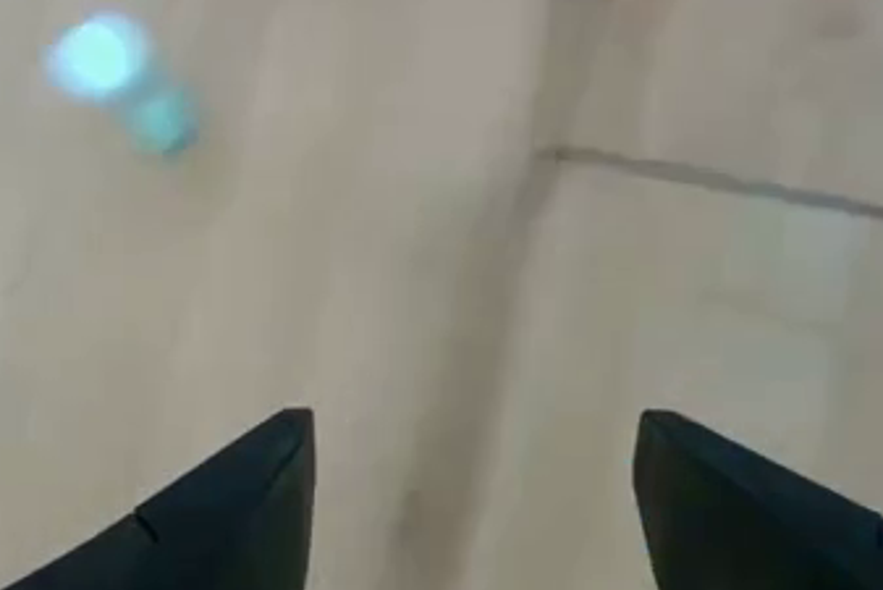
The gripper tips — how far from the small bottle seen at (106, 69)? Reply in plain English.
The separation between the fingertips and the small bottle seen at (106, 69) measures 21 centimetres.

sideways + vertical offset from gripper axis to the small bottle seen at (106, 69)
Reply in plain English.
The in-plane displacement from the gripper axis to the small bottle seen at (106, 69) amounts to 10 centimetres to the left and 4 centimetres up.

